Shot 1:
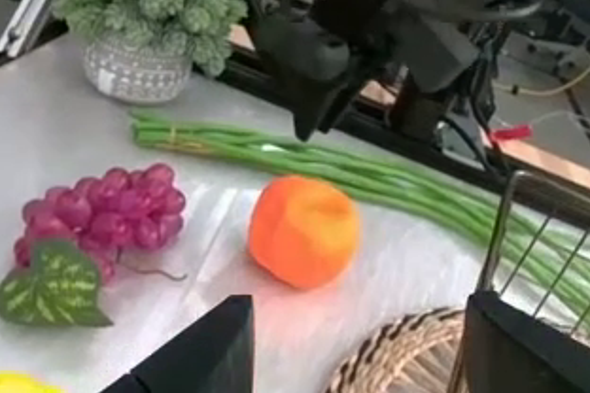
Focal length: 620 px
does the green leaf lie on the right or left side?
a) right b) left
b) left
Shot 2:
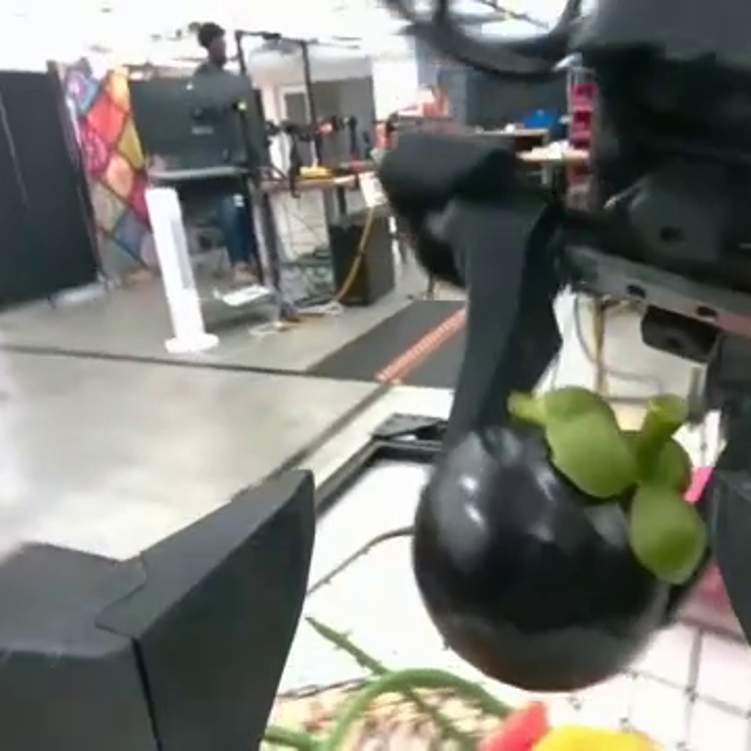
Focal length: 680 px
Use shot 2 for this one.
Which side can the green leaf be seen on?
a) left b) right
b) right
